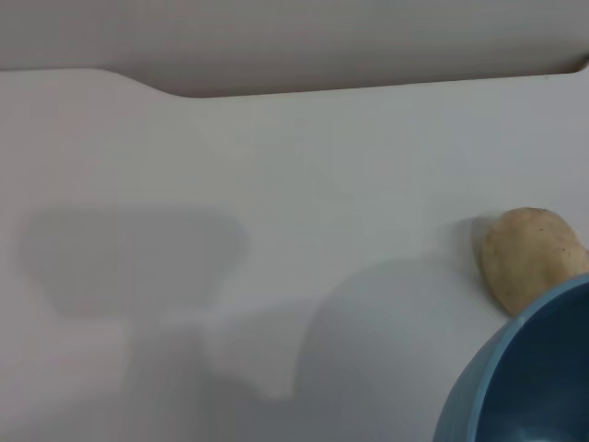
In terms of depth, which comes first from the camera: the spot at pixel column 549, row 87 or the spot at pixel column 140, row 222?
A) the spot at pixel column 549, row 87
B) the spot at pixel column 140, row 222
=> B
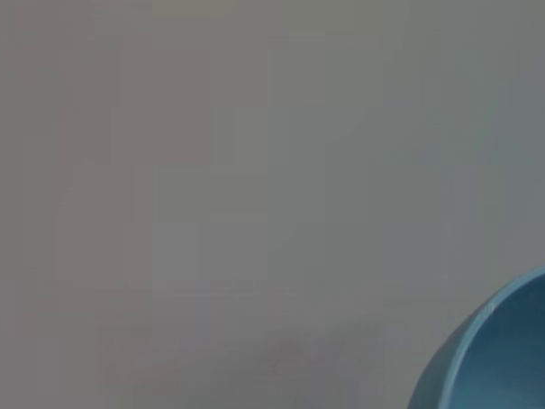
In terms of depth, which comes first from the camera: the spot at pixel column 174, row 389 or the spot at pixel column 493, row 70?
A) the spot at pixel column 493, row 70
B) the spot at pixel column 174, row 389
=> B
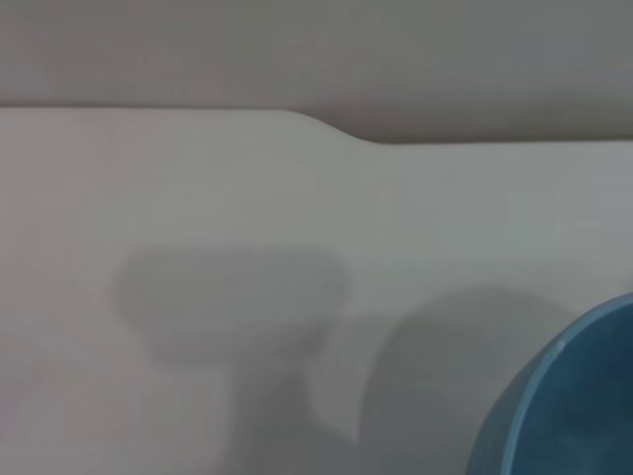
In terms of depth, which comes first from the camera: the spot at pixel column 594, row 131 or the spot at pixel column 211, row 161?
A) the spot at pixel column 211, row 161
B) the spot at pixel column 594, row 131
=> A
